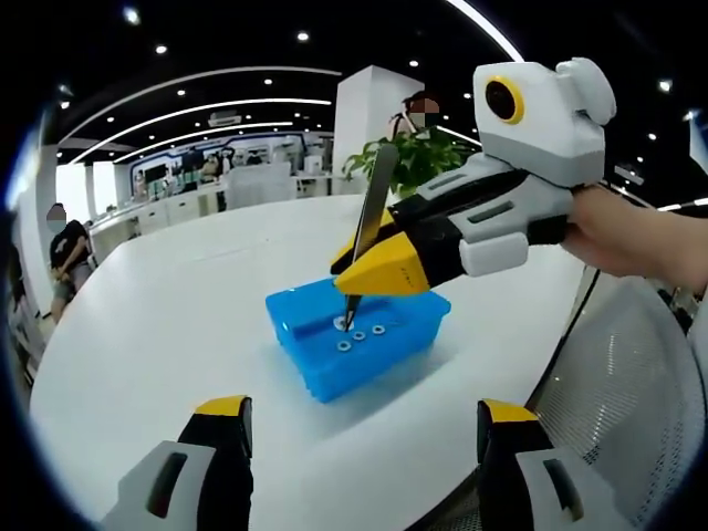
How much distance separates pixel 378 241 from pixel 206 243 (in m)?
0.61

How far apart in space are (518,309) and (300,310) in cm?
34.5

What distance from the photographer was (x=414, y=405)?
0.636 feet

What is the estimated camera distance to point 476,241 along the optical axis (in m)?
0.09

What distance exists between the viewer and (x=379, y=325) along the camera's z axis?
285 mm

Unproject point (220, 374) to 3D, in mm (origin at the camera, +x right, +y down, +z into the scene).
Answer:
(-155, 91, 200)

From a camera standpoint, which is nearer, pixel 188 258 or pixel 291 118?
pixel 188 258

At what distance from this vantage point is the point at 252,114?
3.40m

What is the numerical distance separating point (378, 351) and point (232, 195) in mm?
1610

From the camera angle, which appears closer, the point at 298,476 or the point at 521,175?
the point at 521,175

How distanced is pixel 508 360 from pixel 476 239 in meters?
0.23

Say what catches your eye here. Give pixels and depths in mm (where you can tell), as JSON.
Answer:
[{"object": "white table", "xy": [155, 332]}, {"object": "metal tweezers", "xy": [376, 194], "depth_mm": 103}]

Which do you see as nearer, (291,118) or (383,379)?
(383,379)

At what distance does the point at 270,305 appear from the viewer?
230mm

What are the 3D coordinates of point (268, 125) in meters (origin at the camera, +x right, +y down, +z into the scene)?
(-2.056, -3.391, 3.662)

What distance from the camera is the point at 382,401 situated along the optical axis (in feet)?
0.65

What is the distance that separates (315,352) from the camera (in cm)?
24.3

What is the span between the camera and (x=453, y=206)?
0.12 meters
